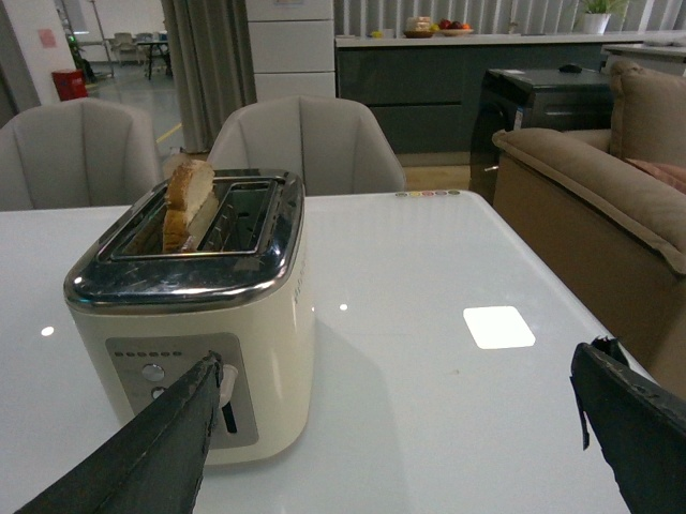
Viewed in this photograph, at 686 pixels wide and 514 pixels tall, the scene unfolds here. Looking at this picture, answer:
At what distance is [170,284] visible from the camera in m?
0.259

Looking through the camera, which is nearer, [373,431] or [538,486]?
[538,486]

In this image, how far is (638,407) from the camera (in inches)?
3.09

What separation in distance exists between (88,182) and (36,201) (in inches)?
5.42

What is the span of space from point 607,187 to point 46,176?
4.733 feet

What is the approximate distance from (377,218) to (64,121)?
80.1 centimetres

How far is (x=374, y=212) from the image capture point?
81.2cm

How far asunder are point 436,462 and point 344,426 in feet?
0.287

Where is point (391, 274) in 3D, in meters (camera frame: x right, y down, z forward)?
(0.070, 0.018, 0.625)

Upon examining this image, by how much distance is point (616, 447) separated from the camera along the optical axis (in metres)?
0.086

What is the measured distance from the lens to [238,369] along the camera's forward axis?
277 mm

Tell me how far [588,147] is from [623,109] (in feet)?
1.115

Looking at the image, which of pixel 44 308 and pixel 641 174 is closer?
pixel 44 308

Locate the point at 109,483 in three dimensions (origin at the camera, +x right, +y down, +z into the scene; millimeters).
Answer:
(-35, 33, 63)

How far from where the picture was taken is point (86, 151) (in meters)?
1.020

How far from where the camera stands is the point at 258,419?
1.000 feet

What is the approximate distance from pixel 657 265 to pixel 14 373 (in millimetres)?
1178

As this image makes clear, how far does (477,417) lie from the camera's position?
404 millimetres

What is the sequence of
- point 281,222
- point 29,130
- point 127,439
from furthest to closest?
point 29,130
point 281,222
point 127,439

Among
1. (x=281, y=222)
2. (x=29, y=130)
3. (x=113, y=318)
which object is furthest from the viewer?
(x=29, y=130)

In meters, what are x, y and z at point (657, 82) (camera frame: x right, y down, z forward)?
(1.121, -0.641, 1.511)

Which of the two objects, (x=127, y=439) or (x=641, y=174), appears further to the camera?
(x=641, y=174)

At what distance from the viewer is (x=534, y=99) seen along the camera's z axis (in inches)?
69.70
